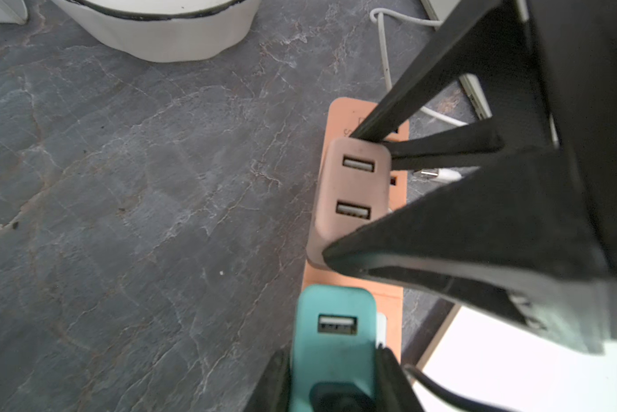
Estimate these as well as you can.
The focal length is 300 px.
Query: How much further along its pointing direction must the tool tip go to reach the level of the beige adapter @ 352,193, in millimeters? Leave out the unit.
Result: 33
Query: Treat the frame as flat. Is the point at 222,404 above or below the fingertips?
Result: below
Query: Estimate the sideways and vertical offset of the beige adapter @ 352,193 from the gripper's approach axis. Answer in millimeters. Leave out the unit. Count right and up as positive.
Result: (8, 40)
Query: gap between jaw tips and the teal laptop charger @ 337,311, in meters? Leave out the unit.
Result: 0.016
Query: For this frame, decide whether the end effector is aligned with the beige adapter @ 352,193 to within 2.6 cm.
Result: nope
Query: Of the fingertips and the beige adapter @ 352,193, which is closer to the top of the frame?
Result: the beige adapter @ 352,193
